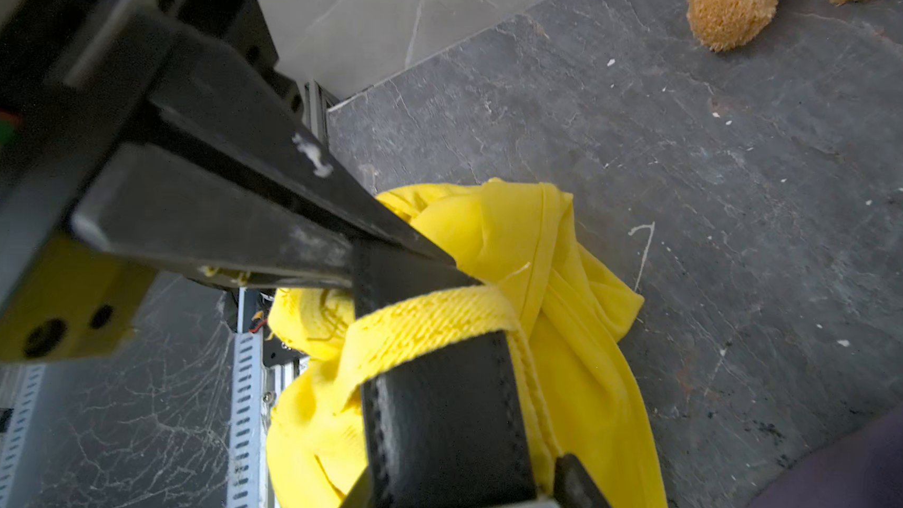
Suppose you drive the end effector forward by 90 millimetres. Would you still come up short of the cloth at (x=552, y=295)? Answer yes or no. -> Yes.
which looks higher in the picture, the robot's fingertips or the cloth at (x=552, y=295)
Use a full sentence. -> In the picture, the cloth at (x=552, y=295) appears higher than the robot's fingertips.
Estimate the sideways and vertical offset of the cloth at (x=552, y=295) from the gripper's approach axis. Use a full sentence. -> Aligning the claw with the cloth at (x=552, y=295) in gripper coordinates takes 0.057 metres right and 0.060 metres down.
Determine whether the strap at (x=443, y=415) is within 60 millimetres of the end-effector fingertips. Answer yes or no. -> Yes.
